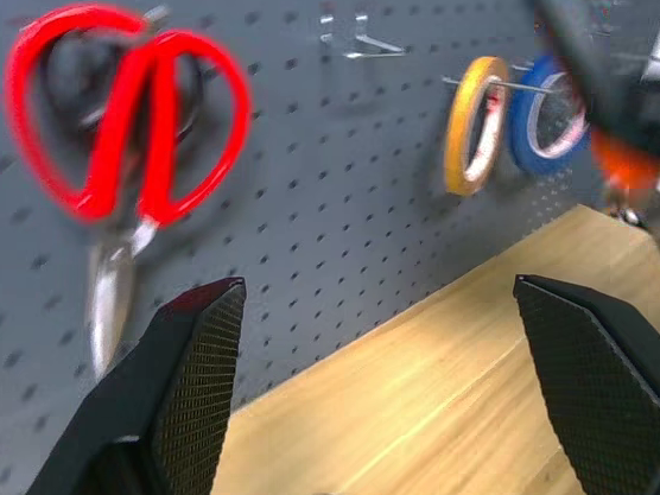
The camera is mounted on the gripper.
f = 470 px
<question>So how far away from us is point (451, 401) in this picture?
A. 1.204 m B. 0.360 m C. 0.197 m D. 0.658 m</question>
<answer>B</answer>
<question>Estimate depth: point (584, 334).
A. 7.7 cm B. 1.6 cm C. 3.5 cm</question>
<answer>A</answer>
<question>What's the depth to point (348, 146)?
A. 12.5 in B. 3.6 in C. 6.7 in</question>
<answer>A</answer>
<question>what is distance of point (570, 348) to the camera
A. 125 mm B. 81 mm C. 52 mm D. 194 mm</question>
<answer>B</answer>
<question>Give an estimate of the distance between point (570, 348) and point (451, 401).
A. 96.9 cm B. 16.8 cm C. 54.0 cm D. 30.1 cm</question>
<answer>D</answer>
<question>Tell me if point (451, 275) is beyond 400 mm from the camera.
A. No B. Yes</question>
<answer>B</answer>
